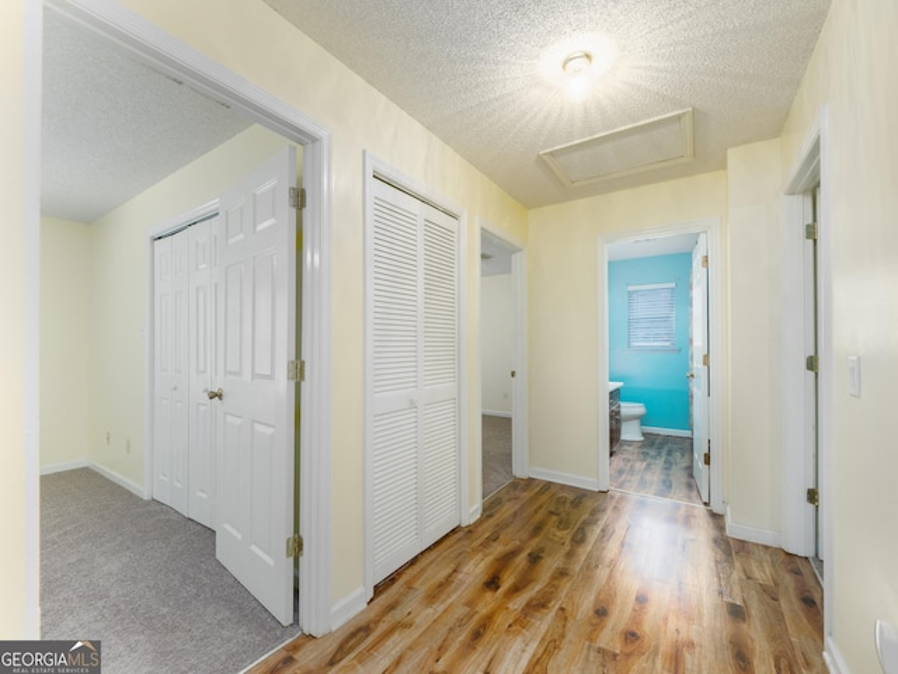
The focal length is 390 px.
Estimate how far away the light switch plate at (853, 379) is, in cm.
126.3
